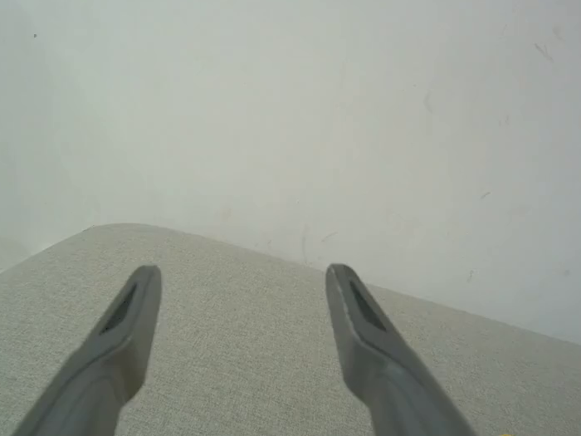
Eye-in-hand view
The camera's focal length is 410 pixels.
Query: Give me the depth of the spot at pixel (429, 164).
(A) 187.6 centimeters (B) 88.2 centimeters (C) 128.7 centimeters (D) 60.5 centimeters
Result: D
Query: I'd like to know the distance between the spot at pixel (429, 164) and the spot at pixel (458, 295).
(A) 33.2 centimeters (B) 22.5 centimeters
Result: B
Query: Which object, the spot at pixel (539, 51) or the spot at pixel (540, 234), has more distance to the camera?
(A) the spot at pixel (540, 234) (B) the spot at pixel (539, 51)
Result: A
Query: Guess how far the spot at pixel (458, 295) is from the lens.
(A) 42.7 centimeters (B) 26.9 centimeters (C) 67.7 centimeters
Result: C
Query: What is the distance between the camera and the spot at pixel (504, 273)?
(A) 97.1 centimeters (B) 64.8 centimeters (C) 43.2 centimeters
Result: B
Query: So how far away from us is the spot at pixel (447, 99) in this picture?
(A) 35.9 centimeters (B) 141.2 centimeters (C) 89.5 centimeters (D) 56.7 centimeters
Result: D
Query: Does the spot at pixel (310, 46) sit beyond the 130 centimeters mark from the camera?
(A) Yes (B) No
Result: B
